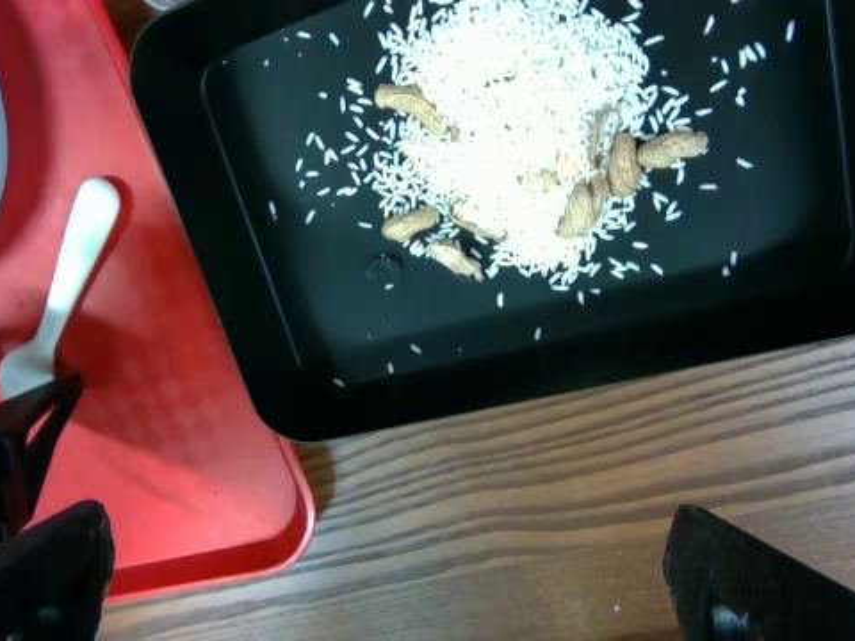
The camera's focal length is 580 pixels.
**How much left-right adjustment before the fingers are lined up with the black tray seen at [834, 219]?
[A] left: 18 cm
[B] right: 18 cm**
B

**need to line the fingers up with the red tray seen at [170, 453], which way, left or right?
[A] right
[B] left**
B

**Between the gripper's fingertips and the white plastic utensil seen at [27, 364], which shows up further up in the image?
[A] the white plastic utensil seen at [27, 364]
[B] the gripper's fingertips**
A

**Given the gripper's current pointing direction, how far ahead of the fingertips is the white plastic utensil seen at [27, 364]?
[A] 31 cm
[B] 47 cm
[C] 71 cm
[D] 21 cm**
D

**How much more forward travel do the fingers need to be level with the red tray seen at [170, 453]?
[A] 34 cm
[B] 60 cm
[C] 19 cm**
C

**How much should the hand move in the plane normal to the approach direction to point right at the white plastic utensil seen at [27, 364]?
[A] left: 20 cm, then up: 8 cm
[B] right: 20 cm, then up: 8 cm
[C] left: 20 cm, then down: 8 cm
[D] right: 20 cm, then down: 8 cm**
C

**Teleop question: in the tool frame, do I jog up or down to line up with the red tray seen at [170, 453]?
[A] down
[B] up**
A

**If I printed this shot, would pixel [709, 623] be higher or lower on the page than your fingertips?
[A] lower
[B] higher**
A

